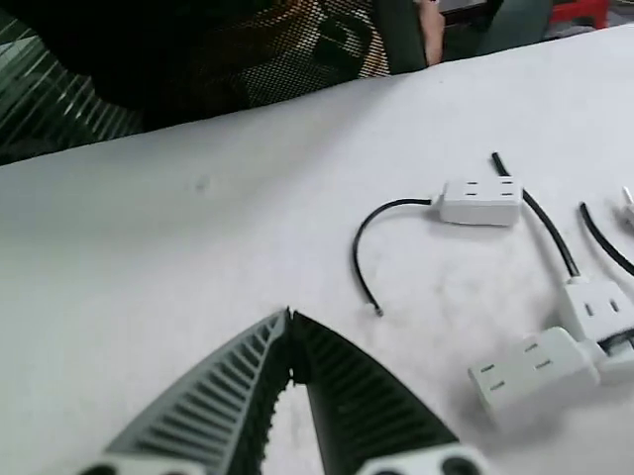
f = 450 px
1. How far into the scene is the spot at column 394, row 185, counting from the camera? No need to be exact.
Approx. 295 millimetres
2. How far into the scene is the spot at column 514, row 107, counting from the camera? No need to be exact.
Approx. 317 millimetres
3. How far into the scene is the spot at column 328, row 102, counting from the camera? No need to be exact.
Approx. 364 millimetres
